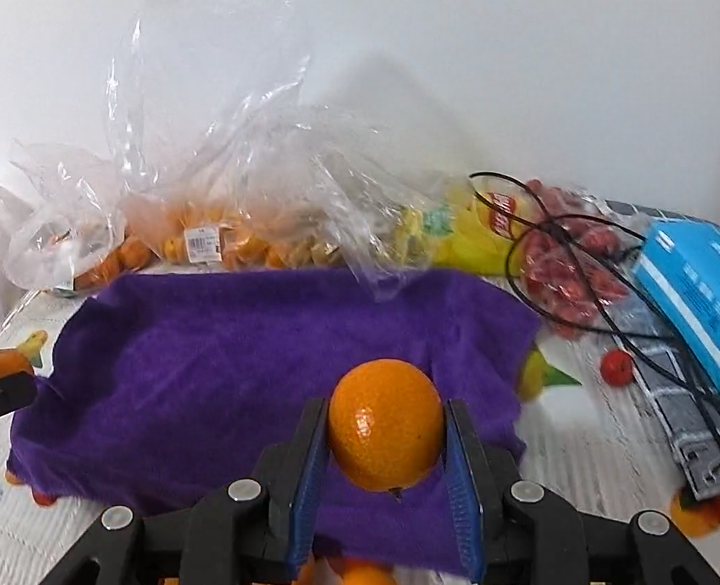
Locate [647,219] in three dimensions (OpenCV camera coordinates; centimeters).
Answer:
(30.3, -8.0, 37.3)

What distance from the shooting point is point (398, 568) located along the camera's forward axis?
0.19 meters

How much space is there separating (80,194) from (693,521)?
536 mm

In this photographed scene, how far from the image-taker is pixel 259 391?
298mm

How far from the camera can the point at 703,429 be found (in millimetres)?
199

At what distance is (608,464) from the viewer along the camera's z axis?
0.709ft

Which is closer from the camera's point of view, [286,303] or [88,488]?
[88,488]

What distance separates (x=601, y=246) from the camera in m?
0.34

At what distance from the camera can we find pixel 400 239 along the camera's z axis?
0.37 meters

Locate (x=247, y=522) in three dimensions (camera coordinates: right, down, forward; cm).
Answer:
(-2.2, 4.3, 6.9)

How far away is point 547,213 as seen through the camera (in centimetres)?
38.5

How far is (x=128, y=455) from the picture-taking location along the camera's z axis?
0.26 m

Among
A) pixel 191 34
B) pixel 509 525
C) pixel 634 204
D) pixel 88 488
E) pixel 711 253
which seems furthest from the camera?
pixel 634 204

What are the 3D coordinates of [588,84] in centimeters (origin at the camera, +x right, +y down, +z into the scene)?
(24.3, -22.8, 37.2)

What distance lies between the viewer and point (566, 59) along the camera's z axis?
0.36 m

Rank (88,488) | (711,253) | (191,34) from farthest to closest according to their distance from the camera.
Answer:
(191,34) > (711,253) > (88,488)

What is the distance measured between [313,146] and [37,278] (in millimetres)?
372

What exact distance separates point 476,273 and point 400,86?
0.709 ft

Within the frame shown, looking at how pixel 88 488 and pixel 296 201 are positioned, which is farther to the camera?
pixel 296 201

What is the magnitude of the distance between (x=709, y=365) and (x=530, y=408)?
147 mm

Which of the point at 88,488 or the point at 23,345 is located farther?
the point at 23,345

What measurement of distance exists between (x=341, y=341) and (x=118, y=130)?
23.1 centimetres

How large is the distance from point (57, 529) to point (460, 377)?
0.30m
